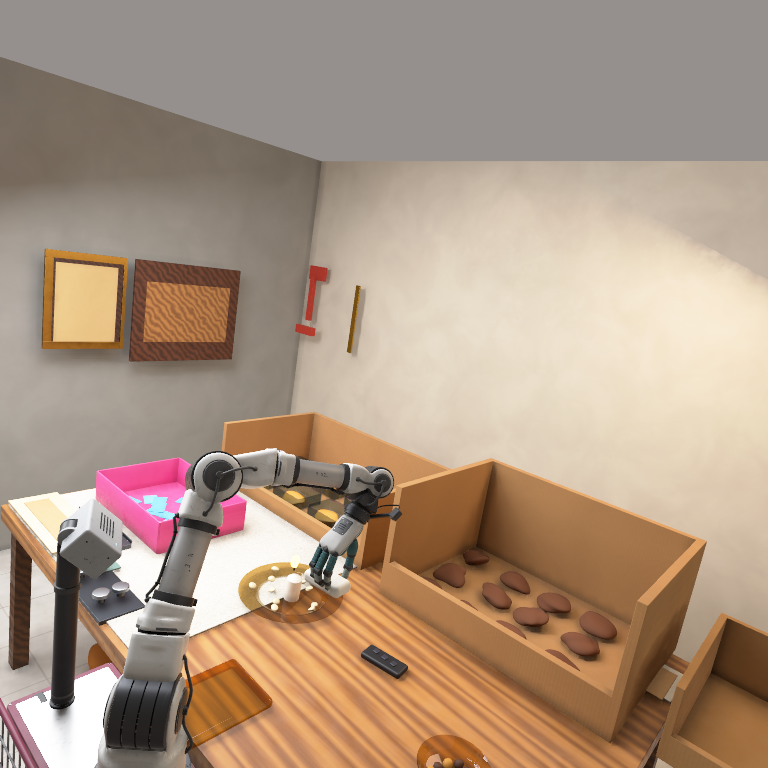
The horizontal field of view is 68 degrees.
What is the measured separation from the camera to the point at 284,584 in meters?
2.022

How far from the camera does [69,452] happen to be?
10.975ft

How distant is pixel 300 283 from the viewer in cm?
430.7

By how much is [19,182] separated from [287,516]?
213.7cm

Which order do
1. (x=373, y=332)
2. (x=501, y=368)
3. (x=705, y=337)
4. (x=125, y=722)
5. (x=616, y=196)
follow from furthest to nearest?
(x=373, y=332) > (x=501, y=368) > (x=616, y=196) > (x=705, y=337) > (x=125, y=722)

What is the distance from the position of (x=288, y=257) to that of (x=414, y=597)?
287.0cm

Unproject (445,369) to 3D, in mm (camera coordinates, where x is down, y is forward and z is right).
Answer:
(-90, 3537, 382)

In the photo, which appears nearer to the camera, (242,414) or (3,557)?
(3,557)

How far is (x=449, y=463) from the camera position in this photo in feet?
11.658

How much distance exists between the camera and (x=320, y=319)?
4267 mm

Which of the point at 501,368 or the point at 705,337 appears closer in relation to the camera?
the point at 705,337

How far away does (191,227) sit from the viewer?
3557 millimetres

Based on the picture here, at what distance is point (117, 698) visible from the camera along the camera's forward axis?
0.979m

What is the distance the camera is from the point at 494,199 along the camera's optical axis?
3.250m

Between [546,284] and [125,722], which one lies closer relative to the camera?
[125,722]

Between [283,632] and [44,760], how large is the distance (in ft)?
2.518

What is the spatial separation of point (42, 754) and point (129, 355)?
257.4cm

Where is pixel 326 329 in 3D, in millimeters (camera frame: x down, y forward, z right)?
(-405, 4229, -427)

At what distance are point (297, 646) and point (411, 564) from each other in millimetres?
572

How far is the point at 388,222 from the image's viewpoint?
3779mm

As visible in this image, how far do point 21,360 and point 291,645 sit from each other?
2.302m

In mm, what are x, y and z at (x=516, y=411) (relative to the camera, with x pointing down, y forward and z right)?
(156, 3228, 751)

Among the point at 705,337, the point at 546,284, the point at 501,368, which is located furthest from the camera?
the point at 501,368
